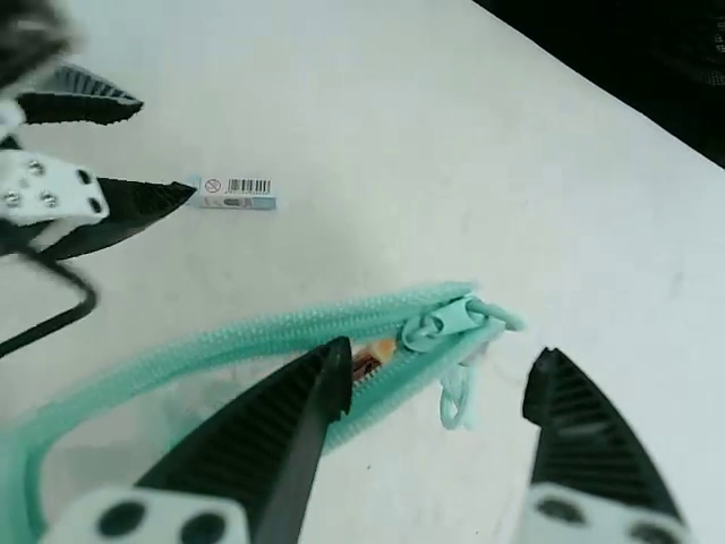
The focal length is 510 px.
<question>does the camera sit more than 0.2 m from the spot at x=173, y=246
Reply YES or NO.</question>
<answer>YES</answer>
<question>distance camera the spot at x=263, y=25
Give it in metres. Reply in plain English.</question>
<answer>Measured from the camera, the spot at x=263, y=25 is 0.411 m away.</answer>
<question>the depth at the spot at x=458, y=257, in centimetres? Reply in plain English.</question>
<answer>The depth of the spot at x=458, y=257 is 36.8 cm.</answer>
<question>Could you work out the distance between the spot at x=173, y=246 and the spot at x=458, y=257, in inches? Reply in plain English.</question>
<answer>The distance separating the spot at x=173, y=246 and the spot at x=458, y=257 is roughly 7.7 in.</answer>
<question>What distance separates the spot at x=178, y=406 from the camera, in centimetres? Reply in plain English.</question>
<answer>The spot at x=178, y=406 sits 31.0 cm from the camera.</answer>
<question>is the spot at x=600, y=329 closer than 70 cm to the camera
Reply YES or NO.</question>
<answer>YES</answer>
